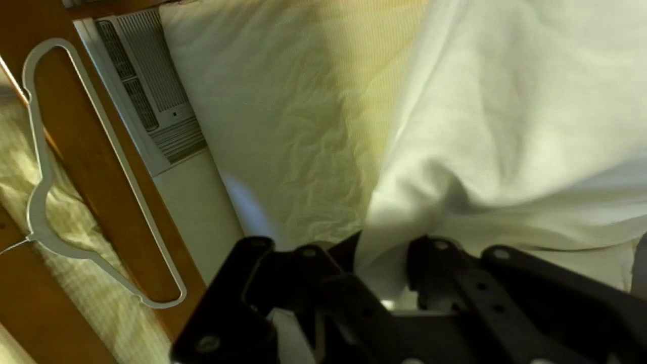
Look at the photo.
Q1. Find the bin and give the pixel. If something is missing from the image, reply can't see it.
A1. can't see it

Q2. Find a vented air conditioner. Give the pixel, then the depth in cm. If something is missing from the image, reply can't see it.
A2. 152,86, 151 centimetres

